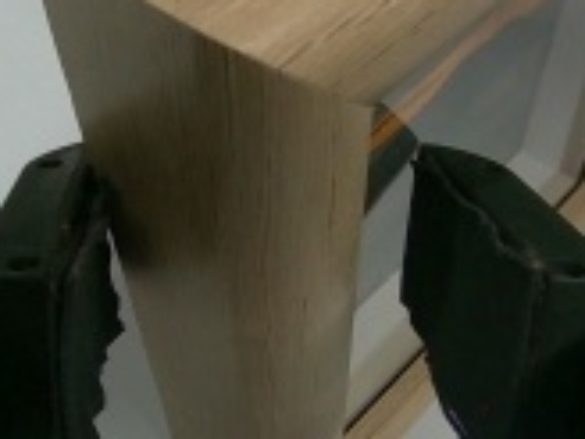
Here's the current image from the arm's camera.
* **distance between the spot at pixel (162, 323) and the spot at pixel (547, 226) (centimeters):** 5.0
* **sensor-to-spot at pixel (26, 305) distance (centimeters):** 7.1
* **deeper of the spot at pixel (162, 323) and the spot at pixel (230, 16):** spot at pixel (162, 323)
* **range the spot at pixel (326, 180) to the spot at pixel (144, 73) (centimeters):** 1.9
